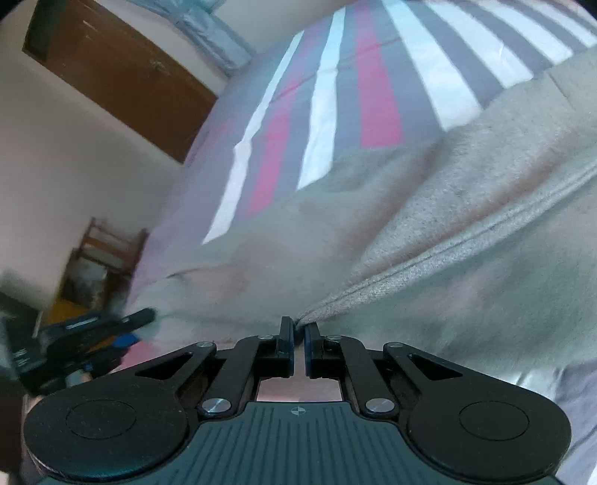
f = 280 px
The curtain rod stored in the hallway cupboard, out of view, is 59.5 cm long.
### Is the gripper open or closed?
Nearly closed

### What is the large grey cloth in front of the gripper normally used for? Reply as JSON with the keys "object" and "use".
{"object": "grey cloth that looks like a blanket", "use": "covering a person or a bed for warmth"}

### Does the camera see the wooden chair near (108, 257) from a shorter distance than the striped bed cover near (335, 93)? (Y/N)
N

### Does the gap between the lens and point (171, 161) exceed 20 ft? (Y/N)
N

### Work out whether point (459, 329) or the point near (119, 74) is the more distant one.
The point near (119, 74)

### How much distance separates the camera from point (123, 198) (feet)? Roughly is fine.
7 ft

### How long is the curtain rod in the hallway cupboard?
59.5 cm

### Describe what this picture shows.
A black gripper is at a grey cloth lying over a bed with a striped cover, in a room with a brown wooden panel and some furniture in the background.

